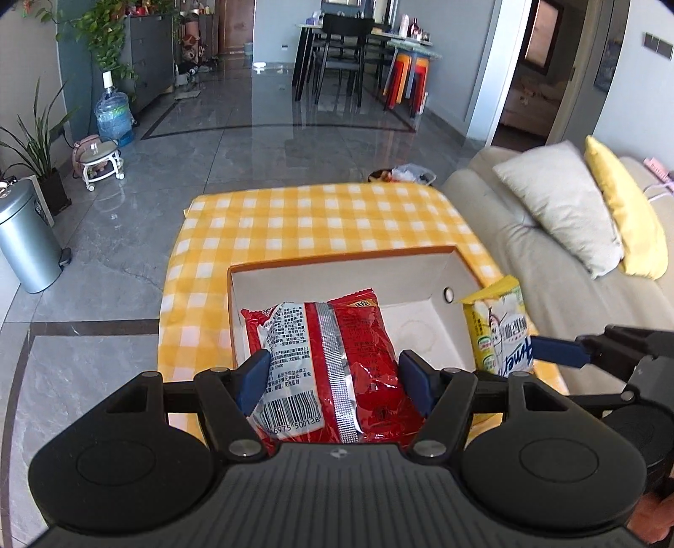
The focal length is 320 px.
- How far is the spot at <391, 211> to the red snack packet at <333, 363>?
- 0.536 meters
- How far is the spot at <266, 243> to the spot at <131, 272>?
- 0.754 meters
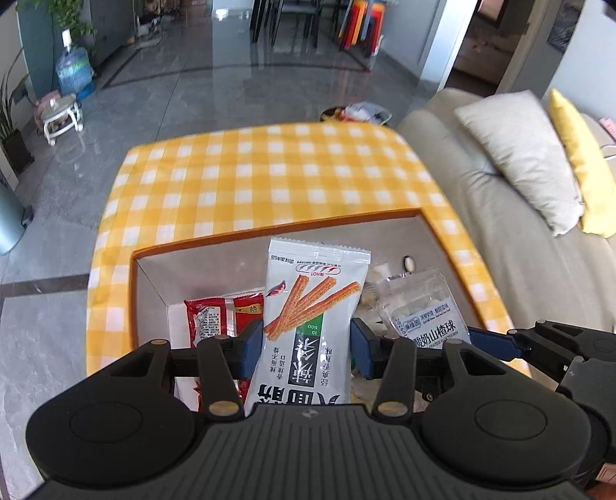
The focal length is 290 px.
- How far is the white spicy-stick packet at <308, 308> to the checked tablecloth at <270, 173>?
- 0.345 meters
- How far is the spot at <480, 354> to the orange-rimmed box at <143, 269>?
- 0.260 meters
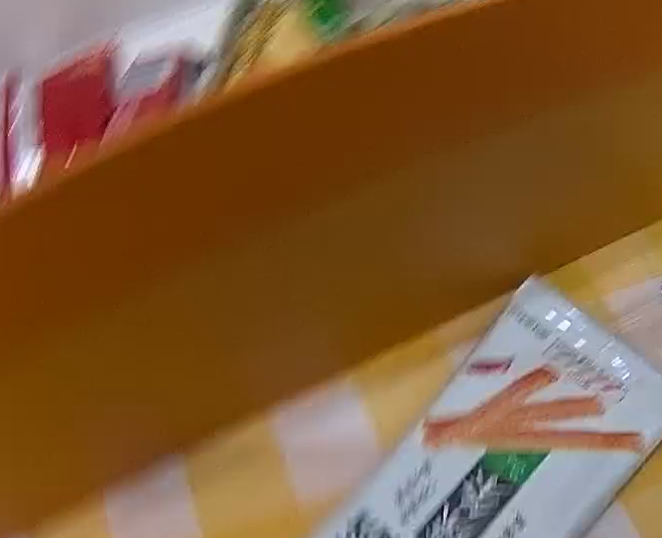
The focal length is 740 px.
- How far is the orange box at <261, 294> to the white spicy-strip packet at <478, 514>?
- 0.080 meters
- How far is the spot at <243, 418> to the spot at <159, 176>?
- 0.100 meters
